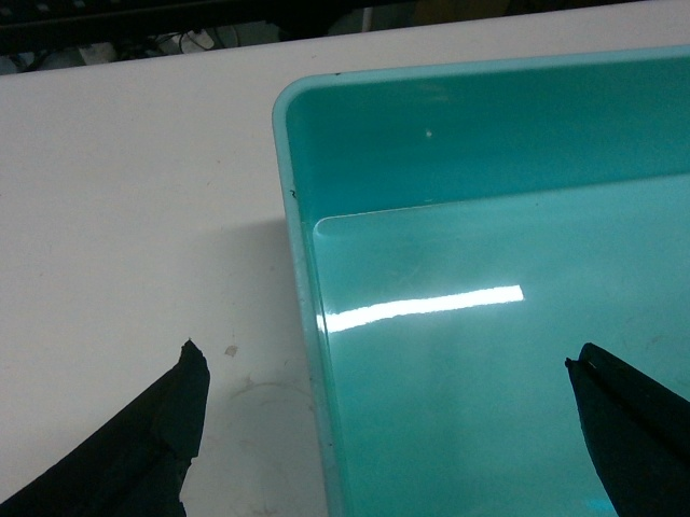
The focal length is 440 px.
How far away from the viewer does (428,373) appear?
210 mm

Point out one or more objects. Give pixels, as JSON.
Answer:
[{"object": "tub", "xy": [485, 141]}]

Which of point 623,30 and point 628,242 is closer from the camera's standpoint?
point 628,242

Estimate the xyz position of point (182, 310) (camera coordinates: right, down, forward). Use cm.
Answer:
(-8.4, 2.0, 21.4)

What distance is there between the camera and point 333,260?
22.2 cm

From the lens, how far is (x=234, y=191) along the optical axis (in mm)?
237

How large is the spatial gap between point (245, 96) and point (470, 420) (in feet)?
0.715

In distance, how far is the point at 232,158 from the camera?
244 mm

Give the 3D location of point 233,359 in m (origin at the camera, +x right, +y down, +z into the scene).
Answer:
(-0.058, 0.043, 0.208)

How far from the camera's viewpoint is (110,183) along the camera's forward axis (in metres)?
0.234

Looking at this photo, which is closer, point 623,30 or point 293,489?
point 293,489

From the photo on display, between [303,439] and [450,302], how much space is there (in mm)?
97

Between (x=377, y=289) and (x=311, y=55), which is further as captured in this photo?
(x=311, y=55)

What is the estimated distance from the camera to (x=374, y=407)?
0.667 feet

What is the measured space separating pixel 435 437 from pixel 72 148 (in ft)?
0.801

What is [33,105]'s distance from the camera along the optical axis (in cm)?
24.7

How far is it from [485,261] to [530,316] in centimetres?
3.6

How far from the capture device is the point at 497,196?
0.241 m
